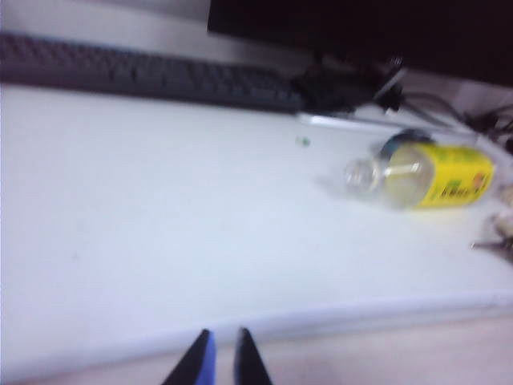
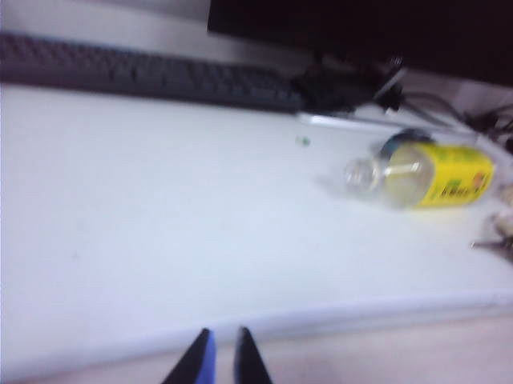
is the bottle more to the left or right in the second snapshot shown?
right
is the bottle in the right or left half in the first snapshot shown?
right
